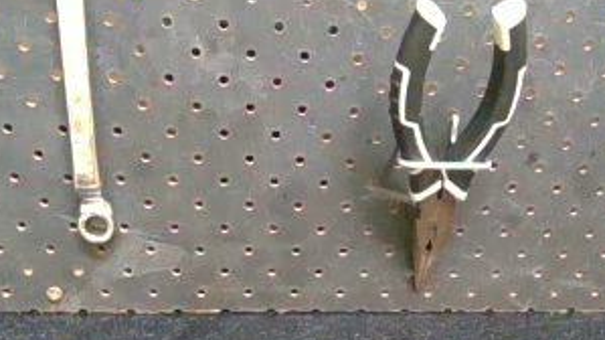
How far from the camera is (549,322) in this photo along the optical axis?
371 mm

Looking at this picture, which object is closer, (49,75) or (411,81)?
(411,81)

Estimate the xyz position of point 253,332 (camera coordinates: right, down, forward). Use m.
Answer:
(-0.026, 0.090, 0.355)

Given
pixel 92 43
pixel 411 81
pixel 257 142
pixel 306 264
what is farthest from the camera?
pixel 306 264

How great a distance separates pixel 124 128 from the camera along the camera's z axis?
333 mm

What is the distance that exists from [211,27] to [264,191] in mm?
86

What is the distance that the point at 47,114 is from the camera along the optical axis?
32.8 centimetres

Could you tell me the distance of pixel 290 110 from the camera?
0.34 m

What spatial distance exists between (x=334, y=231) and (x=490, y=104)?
0.11 m

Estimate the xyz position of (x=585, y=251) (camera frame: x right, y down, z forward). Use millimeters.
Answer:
(166, 48, 375)

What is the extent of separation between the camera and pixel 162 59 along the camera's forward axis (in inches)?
12.74

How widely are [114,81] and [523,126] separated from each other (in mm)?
208

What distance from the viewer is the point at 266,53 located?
32.5cm

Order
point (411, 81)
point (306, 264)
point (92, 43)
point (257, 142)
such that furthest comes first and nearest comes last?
point (306, 264)
point (257, 142)
point (92, 43)
point (411, 81)

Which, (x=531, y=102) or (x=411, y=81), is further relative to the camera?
(x=531, y=102)

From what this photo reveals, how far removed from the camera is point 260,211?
35.3 centimetres

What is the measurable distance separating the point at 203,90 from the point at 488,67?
14.3 centimetres

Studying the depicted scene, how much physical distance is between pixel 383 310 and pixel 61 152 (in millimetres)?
196

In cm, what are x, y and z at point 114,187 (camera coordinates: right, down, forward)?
(-9.6, 1.0, 34.2)

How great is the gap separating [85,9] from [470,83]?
7.39 inches

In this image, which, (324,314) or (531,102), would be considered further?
(324,314)

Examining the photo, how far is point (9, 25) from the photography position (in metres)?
0.31

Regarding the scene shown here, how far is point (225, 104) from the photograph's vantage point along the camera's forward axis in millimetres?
333
